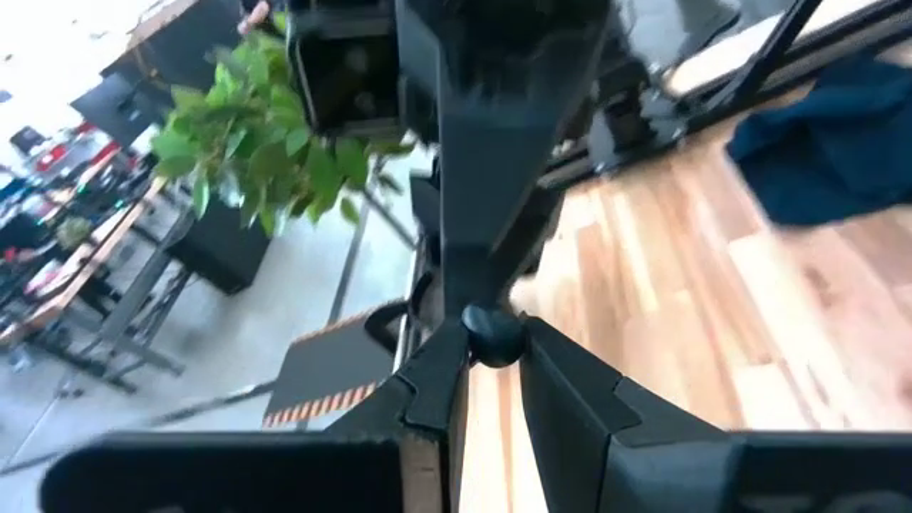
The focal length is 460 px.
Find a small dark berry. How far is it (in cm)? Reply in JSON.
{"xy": [495, 335], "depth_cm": 9.6}
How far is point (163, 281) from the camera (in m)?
3.83
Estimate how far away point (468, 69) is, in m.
0.12
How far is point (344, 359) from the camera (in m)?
2.25
